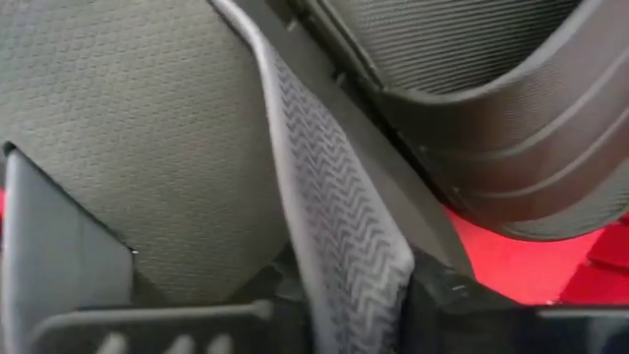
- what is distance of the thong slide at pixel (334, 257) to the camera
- About 6.8 cm.
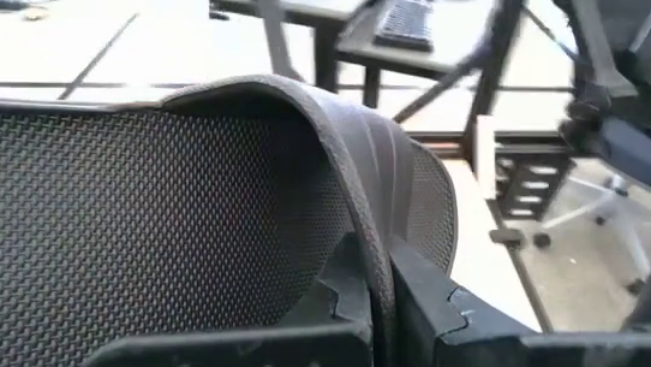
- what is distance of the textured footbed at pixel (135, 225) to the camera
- About 13.1 cm.
